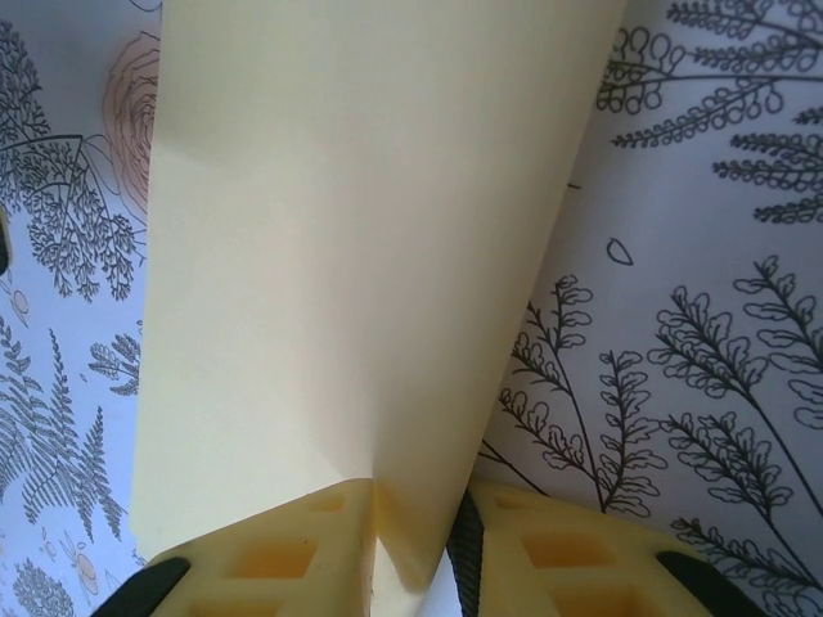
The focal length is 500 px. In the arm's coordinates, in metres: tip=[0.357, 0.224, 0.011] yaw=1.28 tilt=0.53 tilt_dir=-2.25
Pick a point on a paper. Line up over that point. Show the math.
Paper: at (361, 157)
Going straight down, the gripper lands at: (421, 499)
Error right in the image ≈ -0.010 m
Error up in the image ≈ 0.061 m
Image right, in the arm's axes = (cos(yaw), sin(yaw)) = (cos(1.28), sin(1.28)) = (0.287, 0.958)
Image up, in the arm's axes = (-sin(yaw), cos(yaw)) = (-0.958, 0.287)
Move = error right * image right + error up * image up = -0.010 * (0.287, 0.958) + 0.061 * (-0.958, 0.287) = (-0.061, 0.008) m
Goal = tip + move = (0.357, 0.224) + (-0.061, 0.008) = (0.296, 0.232) m
Length of the move = sqrt((-0.061)^2 + 0.008^2) = 0.062 m
Lined up before the move (within 0.02 m)? 0.062 >= 0.02, so no
